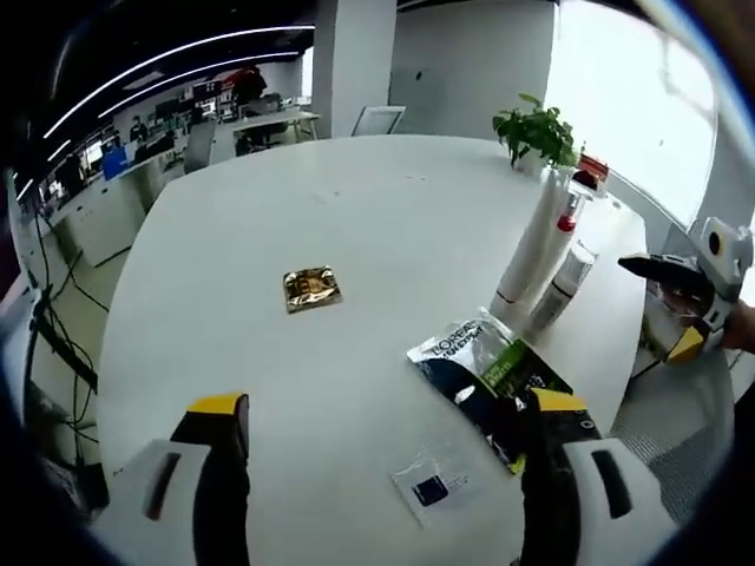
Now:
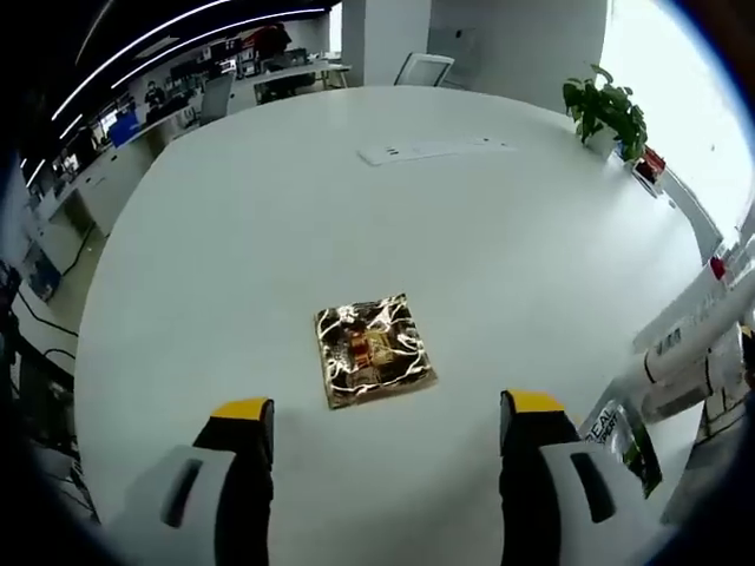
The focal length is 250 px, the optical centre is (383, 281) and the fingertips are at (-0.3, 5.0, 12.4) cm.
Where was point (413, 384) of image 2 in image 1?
[329, 298]
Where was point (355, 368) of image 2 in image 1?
[301, 296]
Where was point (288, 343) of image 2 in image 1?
[260, 300]
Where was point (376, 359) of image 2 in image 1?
[312, 291]
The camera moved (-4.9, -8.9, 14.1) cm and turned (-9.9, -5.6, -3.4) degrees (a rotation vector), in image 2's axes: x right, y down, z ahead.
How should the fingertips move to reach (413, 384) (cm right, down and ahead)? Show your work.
Match in image 1: (329, 298)
Lens distortion: small
Corrected for the turn = (329, 298) rotated by (9.9, 5.6, 3.4) degrees = (354, 252)
Disparity in y = 252 - 384 = -132 px
Pixels from centre = 252 - 281 = -29 px
Depth = (focal length * move down - pixels from centre * move ahead) / disparity = (250 * (-8.9) - (-29) * 14.1) / (-132) = (-2225 - (-408.9)) / (-132) = -1816.1 / (-132) = 13.8 cm
Right of the camera ~ 1.8 cm
Down from the camera ~ 6.0 cm
From the fingertips = (right, down, depth) - fingertips = (1.8, 6.0, 13.8) - (-0.3, 5.0, 12.4) = (2.1, 1.0, 1.4) cm
If I closed now, would that point be between the fingertips? maybe
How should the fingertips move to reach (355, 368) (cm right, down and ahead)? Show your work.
Match in image 1: (301, 296)
Lens distortion: small
Corrected for the turn = (301, 296) rotated by (9.9, 5.6, 3.4) degrees = (327, 249)
Disparity in y = 249 - 368 = -119 px
Pixels from centre = 249 - 281 = -32 px
Depth = (focal length * move down - pixels from centre * move ahead) / disparity = (250 * (-8.9) - (-32) * 14.1) / (-119) = (-2225 - (-451.2)) / (-119) = -1773.8 / (-119) = 14.9 cm
Right of the camera ~ -1.7 cm
Down from the camera ~ 5.4 cm
From the fingertips = (right, down, depth) - fingertips = (-1.7, 5.4, 14.9) - (-0.3, 5.0, 12.4) = (-1.4, 0.4, 2.5) cm
If I closed now, would that point be between the fingertips? no
